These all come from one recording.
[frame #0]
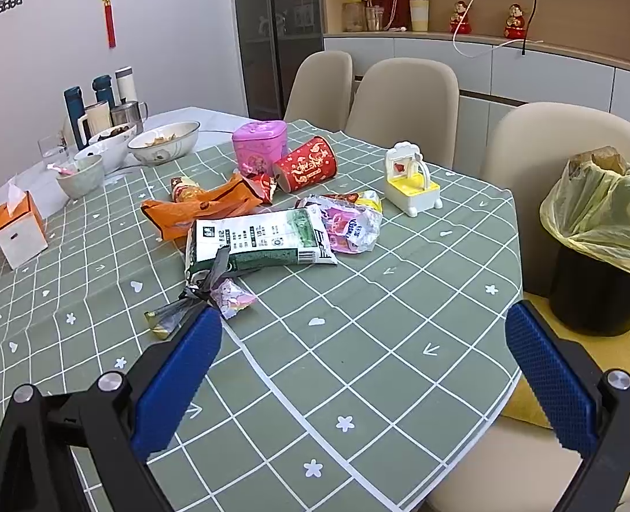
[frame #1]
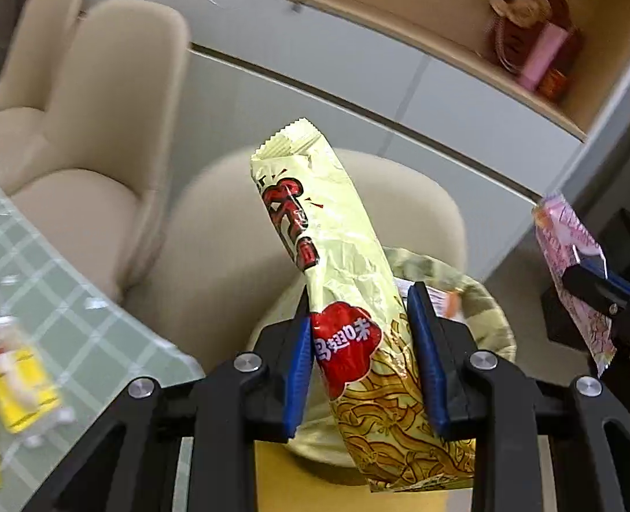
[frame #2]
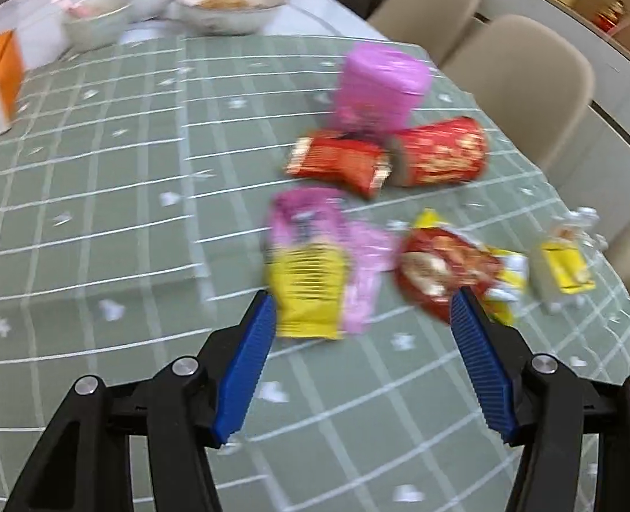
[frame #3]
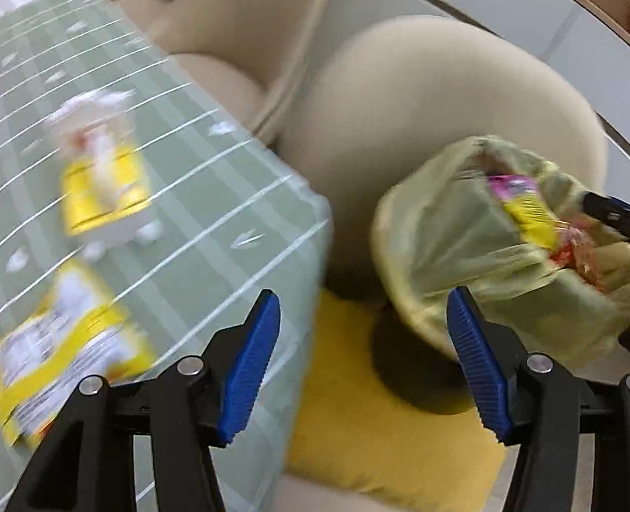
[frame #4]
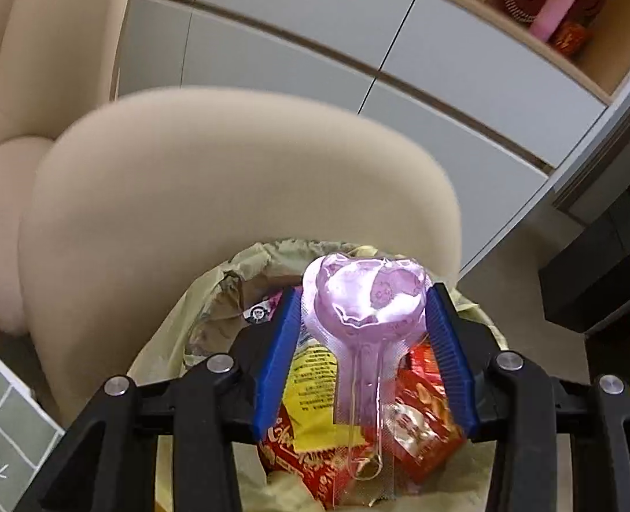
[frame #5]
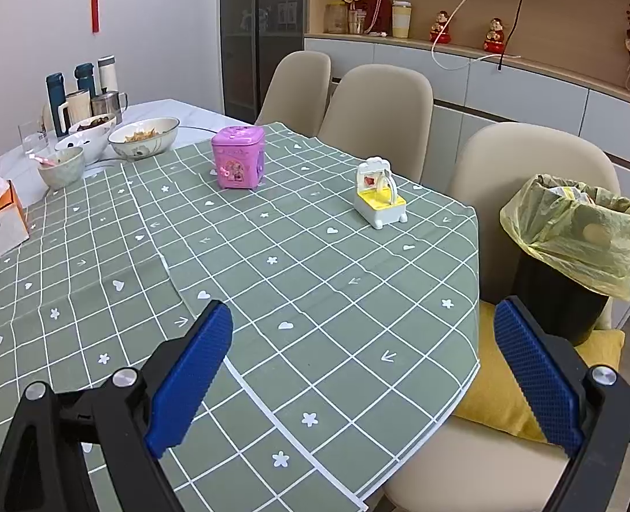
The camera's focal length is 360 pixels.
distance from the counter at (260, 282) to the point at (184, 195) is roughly 268 millimeters
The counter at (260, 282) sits 411 millimeters from the camera.
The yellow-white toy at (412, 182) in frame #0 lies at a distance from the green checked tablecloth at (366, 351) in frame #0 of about 269 millimeters.
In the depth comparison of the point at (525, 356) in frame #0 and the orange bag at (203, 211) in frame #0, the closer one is the point at (525, 356) in frame #0.
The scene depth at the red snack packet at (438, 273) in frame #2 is 255 millimeters.
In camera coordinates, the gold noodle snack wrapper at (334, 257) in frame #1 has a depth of 105 millimeters.
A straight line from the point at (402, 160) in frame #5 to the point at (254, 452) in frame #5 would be 1001 millimeters long.
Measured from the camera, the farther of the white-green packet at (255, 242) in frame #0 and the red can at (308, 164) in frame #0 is the red can.
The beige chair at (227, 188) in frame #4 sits 224 millimeters from the camera.
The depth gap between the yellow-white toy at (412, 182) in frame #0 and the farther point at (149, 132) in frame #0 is 292 millimeters.
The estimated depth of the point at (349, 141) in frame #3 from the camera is 304 millimeters.
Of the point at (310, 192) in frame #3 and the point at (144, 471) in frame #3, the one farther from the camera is the point at (310, 192) in frame #3.
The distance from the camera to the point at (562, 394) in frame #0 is 68 millimeters.
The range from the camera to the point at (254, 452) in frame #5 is 253 millimeters.
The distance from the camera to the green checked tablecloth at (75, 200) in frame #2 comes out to 250 millimeters.
